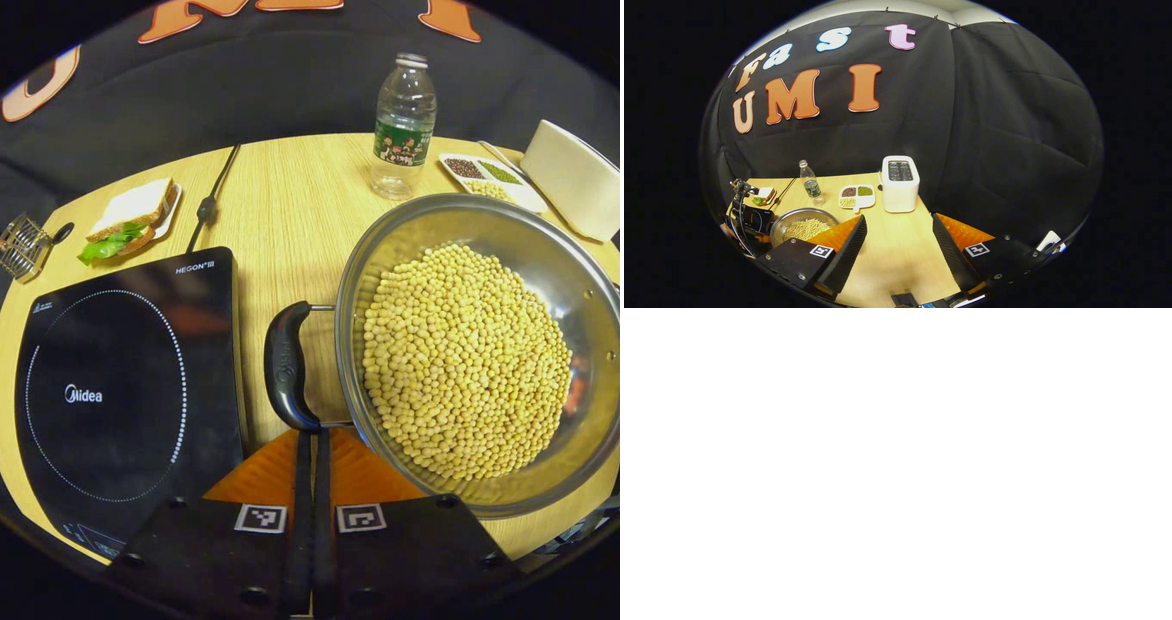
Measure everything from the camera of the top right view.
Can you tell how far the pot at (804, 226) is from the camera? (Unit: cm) 31.8cm
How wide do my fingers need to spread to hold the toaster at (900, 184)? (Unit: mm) 117mm
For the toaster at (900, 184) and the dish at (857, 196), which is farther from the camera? The dish
